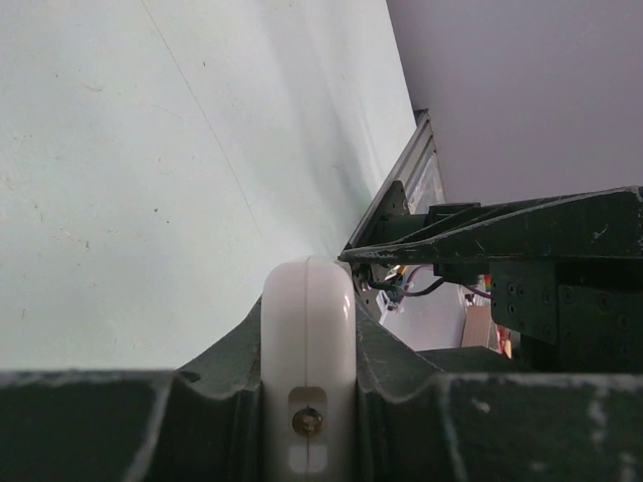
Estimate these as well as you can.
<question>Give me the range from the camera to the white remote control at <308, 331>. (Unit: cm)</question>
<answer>7.6 cm.</answer>
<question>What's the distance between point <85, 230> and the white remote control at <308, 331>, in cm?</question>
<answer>19.6 cm.</answer>
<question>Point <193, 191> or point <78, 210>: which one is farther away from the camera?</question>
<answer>Point <193, 191>.</answer>
